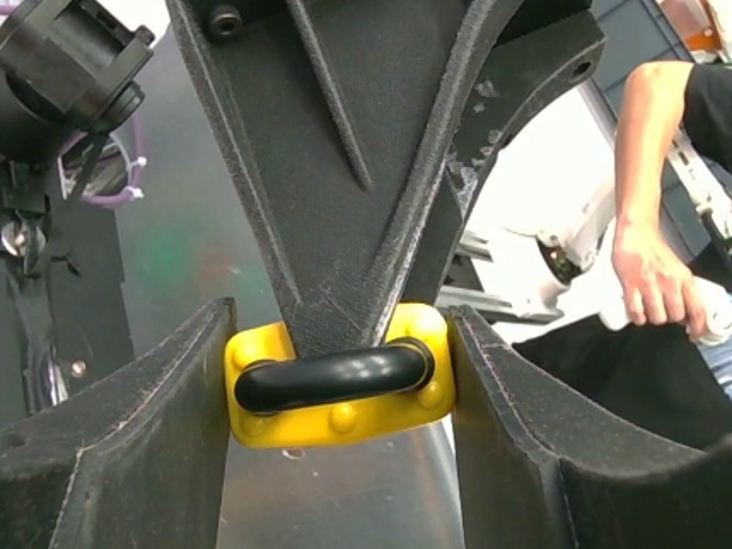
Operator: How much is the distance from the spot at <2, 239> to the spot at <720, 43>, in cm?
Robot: 227.6
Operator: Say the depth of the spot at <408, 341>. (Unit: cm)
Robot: 12.7
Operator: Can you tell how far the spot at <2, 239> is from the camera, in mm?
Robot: 450
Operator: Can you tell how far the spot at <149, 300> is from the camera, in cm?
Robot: 52.6
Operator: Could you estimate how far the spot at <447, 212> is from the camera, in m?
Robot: 0.175
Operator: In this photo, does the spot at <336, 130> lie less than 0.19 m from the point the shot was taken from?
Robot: Yes
